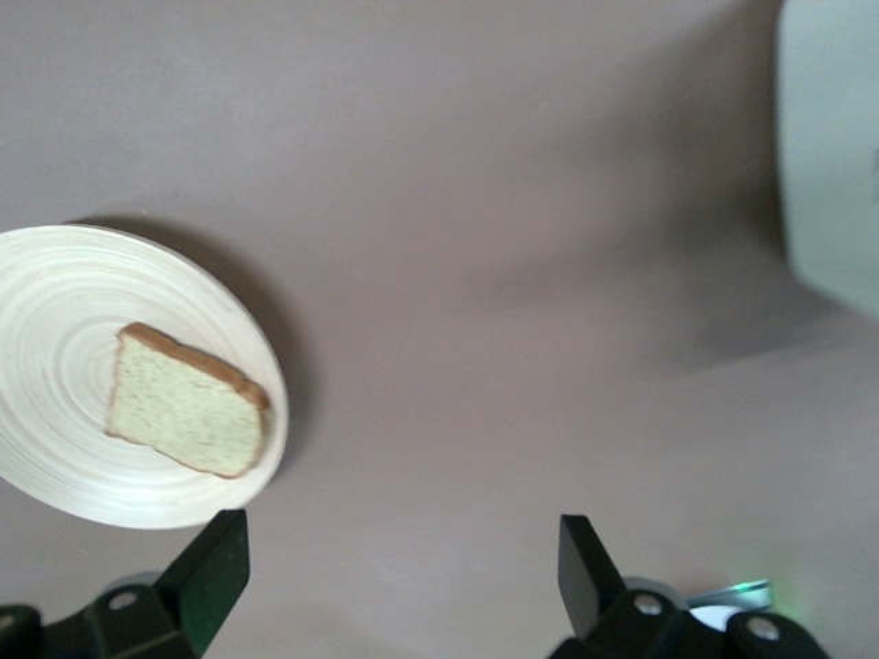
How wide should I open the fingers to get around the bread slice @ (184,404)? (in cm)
14.3 centimetres.
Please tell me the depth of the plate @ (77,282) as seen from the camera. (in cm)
43.4 centimetres.
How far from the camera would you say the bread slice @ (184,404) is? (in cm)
45.9 centimetres.
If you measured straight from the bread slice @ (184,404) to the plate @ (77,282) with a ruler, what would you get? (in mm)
132 millimetres.
